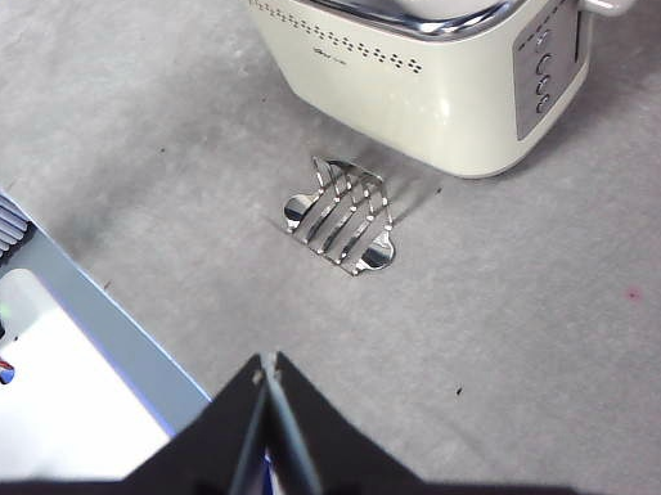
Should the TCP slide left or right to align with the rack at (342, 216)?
Right.
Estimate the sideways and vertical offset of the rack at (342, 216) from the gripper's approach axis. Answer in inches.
Right by 2.5 in / down by 3.0 in.
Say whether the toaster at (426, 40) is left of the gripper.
No.
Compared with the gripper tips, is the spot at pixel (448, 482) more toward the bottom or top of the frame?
Bottom.
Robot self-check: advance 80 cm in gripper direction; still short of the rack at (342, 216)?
No.
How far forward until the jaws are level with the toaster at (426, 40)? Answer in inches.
Approx. 9.7 in.
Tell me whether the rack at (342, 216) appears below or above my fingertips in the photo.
Above.
